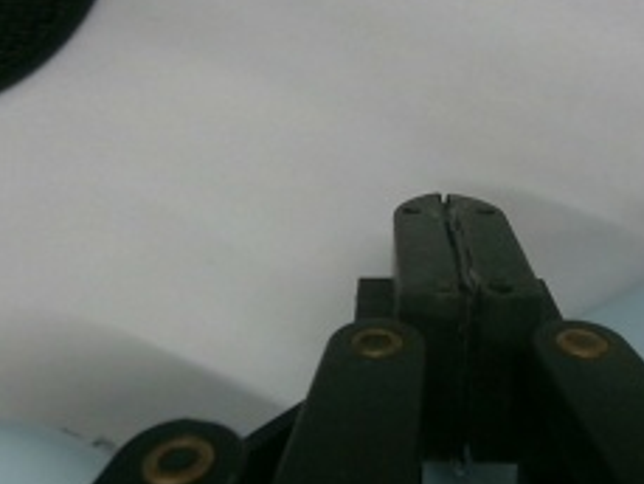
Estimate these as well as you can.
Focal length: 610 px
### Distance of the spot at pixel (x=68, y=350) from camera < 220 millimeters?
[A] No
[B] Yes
B

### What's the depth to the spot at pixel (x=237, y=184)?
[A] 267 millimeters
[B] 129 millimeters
B

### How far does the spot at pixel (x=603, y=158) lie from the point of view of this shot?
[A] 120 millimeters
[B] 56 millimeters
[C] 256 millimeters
A

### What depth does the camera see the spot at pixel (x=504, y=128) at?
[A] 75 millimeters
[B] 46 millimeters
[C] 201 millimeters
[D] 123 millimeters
D

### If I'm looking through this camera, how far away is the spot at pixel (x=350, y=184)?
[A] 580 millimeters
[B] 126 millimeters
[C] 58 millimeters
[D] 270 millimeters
B

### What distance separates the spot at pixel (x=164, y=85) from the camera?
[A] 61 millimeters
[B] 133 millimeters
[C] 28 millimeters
B

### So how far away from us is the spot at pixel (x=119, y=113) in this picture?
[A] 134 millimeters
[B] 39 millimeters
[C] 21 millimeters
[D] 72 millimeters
A

